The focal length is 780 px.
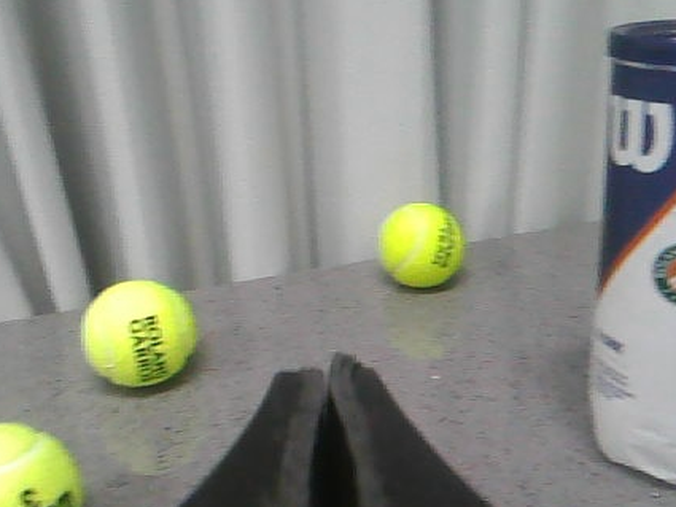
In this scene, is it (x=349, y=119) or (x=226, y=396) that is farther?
(x=349, y=119)

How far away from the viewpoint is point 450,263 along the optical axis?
1.934 ft

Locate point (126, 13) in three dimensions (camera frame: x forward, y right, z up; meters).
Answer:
(0.559, -0.152, 0.173)

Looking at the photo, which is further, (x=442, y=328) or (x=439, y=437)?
(x=442, y=328)

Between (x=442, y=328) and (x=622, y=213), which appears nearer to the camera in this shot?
(x=622, y=213)

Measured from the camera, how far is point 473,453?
417 millimetres

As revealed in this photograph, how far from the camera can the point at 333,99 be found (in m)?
0.635

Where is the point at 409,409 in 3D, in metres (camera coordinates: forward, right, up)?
(0.460, 0.042, -0.091)

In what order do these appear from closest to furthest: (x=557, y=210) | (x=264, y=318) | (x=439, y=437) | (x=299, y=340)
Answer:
1. (x=439, y=437)
2. (x=299, y=340)
3. (x=264, y=318)
4. (x=557, y=210)

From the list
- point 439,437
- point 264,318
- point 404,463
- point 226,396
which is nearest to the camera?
point 404,463

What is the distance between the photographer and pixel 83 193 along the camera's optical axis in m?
0.607

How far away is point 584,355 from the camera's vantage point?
50.9 cm

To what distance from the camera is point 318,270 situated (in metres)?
0.655

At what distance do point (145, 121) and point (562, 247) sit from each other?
0.363 m

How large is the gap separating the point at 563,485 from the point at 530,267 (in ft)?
0.900

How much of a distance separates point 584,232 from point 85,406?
45.3 centimetres

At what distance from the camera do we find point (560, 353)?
1.682ft

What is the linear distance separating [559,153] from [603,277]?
0.355 meters

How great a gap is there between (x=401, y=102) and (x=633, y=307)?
12.64 inches

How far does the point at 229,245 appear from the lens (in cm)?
64.7

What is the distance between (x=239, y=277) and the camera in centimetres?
65.2

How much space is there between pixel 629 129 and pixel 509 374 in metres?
0.201

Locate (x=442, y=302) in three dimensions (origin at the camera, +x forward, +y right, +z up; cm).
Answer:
(59.0, 7.9, -3.7)
